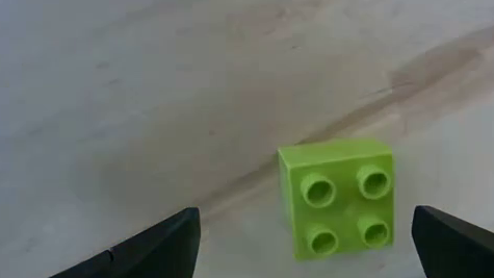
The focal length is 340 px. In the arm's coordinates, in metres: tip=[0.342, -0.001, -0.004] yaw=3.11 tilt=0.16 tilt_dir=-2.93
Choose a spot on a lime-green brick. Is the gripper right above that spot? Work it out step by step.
Lime-green brick: at (336, 173)
Where the gripper would land: (309, 220)
Error right in the image ≈ 0.004 m
Error up in the image ≈ 0.019 m
Image right, in the arm's axes = (cos(yaw), sin(yaw)) = (cos(3.11), sin(3.11)) = (-1.000, 0.032)
Image up, in the arm's axes = (-sin(yaw), cos(yaw)) = (-0.032, -1.000)
Move = error right · image right + error up · image up = 0.004 · (-1.000, 0.032) + 0.019 · (-0.032, -1.000) = (-0.005, -0.019) m
New position = tip + move = (0.342, -0.001) + (-0.005, -0.019) = (0.337, -0.020) m
Length of the move = √((-0.005)² + (-0.019)²) = 0.01965 m
Lined up (within 0.02 m)? 0.01965 < 0.02, so yes
